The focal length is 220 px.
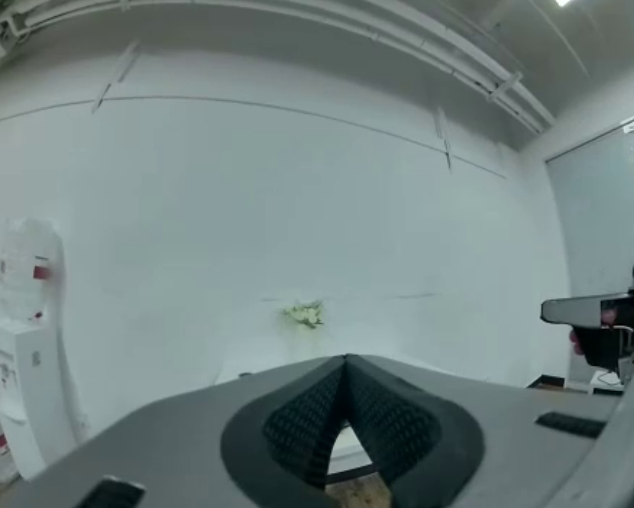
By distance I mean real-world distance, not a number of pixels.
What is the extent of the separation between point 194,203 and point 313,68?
1308 millimetres

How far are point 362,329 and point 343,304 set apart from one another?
16.9cm

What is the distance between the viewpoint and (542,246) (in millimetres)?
1739

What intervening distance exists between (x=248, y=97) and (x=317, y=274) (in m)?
1.164

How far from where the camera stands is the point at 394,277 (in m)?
1.192

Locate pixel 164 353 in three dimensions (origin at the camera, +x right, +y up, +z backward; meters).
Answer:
(-0.703, -0.453, -0.872)

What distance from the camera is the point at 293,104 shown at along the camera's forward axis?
123.8 cm

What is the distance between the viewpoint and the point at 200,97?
110.2 centimetres

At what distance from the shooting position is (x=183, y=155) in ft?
3.387

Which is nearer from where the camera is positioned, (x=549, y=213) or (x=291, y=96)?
(x=291, y=96)

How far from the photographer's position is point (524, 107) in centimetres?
143.9

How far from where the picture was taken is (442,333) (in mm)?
1211

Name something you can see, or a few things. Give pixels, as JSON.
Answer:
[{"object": "white water dispenser", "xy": [26, 350]}]

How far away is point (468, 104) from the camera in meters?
1.803

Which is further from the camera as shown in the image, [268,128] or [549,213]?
[549,213]

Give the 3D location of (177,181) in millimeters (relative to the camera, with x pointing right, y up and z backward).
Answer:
(-720, 357, -1009)

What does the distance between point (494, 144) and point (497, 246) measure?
130.3cm

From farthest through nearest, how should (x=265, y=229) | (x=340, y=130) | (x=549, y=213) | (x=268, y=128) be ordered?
(x=549, y=213)
(x=340, y=130)
(x=268, y=128)
(x=265, y=229)
